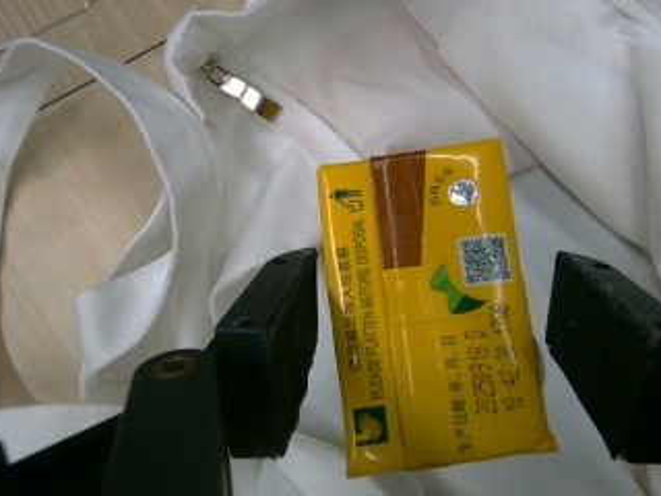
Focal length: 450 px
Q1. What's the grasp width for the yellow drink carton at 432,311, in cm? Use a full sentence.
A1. To fit around the yellow drink carton at 432,311, the fingers should spread 3.8 cm.

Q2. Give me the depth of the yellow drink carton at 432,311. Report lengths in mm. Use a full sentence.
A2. Seen from the camera, the yellow drink carton at 432,311 lies at a depth of 88 mm.

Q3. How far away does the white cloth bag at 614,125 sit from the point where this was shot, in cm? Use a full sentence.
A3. The depth of the white cloth bag at 614,125 is 17.7 cm.

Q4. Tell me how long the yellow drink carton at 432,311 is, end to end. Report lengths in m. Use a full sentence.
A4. Tip to tip, the yellow drink carton at 432,311 measures about 0.061 m.

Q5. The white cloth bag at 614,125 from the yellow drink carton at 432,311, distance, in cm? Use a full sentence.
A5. A string stretched from the white cloth bag at 614,125 to the yellow drink carton at 432,311 would measure 13.5 cm.

